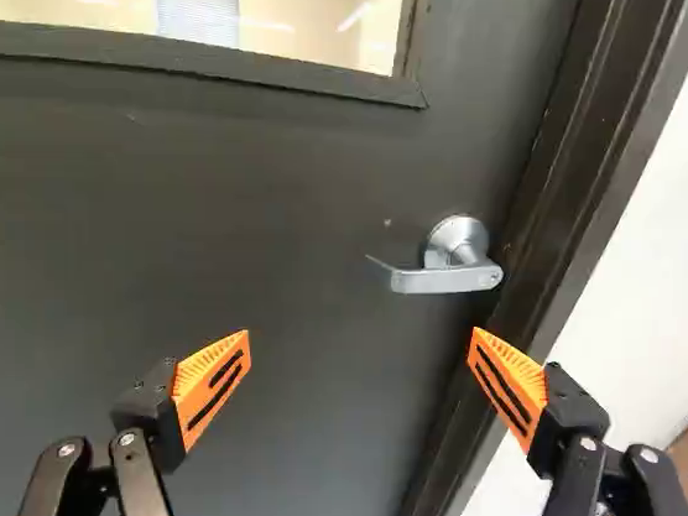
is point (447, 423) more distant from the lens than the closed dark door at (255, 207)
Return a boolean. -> true
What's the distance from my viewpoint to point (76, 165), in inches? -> Point (76, 165) sits about 10.1 inches away.
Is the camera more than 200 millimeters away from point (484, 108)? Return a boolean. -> true
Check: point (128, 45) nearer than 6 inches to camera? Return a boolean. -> false
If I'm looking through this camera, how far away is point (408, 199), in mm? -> Roughly 320 millimeters.
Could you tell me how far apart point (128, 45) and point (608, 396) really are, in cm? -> Straight line: 74.5 centimeters.
